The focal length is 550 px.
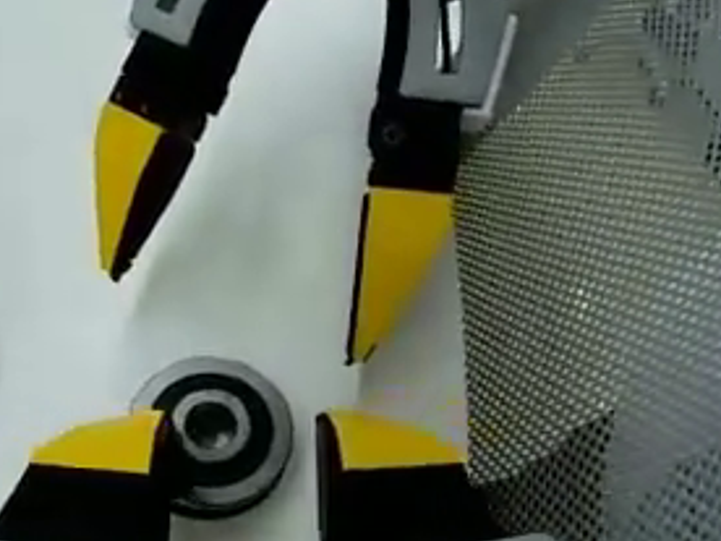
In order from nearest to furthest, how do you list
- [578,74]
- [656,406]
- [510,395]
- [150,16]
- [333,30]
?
[150,16] < [656,406] < [510,395] < [578,74] < [333,30]

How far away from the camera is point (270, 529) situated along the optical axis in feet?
0.453

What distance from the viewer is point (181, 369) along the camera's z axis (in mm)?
140

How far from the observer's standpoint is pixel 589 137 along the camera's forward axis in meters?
0.214

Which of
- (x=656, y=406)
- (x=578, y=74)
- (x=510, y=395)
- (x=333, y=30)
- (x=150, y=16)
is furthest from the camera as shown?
(x=333, y=30)

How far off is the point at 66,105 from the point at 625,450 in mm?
257

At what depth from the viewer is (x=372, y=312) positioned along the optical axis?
141 millimetres

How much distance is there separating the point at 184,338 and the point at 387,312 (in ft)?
0.214

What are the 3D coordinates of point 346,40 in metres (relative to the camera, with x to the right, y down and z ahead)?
(-0.006, -0.123, 0.280)

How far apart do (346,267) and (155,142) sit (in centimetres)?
8.3

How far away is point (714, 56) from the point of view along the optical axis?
6.65 inches

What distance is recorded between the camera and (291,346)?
172 millimetres

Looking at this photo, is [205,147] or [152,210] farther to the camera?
[205,147]

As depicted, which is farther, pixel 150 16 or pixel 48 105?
pixel 48 105

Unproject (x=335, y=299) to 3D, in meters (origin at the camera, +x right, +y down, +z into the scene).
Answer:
(-0.008, 0.010, 0.186)

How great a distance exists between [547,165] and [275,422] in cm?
15.9

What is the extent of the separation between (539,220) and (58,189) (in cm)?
19.0

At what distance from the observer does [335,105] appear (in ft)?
0.801

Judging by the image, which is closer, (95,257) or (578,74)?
(95,257)

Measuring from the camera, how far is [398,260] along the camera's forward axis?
0.137 metres

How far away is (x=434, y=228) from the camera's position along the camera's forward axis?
0.135 m

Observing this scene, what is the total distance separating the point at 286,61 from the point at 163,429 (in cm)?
20.3

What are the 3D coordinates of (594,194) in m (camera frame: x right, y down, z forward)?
(0.094, -0.026, 0.206)
